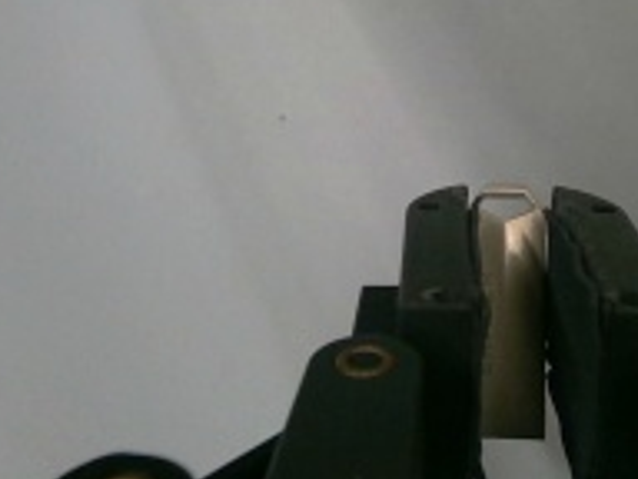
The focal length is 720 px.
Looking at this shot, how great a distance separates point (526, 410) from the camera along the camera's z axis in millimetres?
85

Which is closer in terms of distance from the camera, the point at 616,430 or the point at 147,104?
the point at 616,430

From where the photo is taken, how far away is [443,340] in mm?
72

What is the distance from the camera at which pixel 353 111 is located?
0.512ft

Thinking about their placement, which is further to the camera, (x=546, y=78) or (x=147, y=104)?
(x=147, y=104)

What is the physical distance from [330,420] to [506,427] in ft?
0.11

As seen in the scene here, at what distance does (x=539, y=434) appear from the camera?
3.35 inches

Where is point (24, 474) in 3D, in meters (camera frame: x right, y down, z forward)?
(-0.054, 0.043, 0.148)

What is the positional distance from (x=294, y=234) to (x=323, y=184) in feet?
0.04

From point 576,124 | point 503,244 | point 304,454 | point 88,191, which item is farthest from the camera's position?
point 88,191

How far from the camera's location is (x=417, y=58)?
15.6 centimetres

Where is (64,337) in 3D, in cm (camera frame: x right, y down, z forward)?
(-4.9, 1.9, 15.6)

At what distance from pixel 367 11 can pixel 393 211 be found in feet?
0.16

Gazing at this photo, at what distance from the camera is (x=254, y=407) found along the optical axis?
5.55 inches

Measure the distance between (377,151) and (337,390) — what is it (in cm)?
9.2

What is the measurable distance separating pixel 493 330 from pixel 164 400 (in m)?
0.08

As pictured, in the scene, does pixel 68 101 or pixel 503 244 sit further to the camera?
pixel 68 101

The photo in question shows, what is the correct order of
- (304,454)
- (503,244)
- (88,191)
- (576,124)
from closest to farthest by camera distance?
1. (304,454)
2. (503,244)
3. (576,124)
4. (88,191)

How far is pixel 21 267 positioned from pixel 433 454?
0.382ft

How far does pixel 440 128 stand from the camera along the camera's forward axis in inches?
5.89

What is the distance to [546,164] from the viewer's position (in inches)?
5.55

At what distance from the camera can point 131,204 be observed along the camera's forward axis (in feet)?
0.53

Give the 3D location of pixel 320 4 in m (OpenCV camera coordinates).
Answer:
(0.001, -0.055, 0.167)
